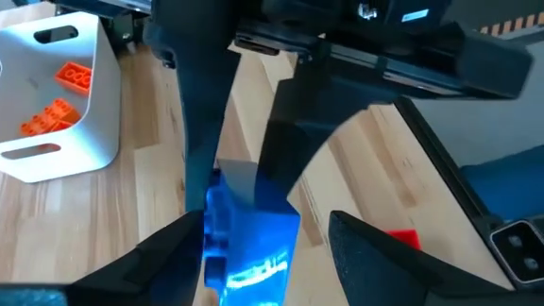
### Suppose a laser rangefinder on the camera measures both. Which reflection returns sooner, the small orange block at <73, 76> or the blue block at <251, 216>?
the blue block

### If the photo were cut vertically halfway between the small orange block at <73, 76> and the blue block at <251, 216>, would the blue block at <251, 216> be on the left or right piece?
right

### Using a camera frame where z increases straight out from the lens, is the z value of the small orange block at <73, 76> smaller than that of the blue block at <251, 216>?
no

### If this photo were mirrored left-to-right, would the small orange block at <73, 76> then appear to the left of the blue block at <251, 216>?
no

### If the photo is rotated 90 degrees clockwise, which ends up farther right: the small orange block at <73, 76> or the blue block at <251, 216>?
the small orange block

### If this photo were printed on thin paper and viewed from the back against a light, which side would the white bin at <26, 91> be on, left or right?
right

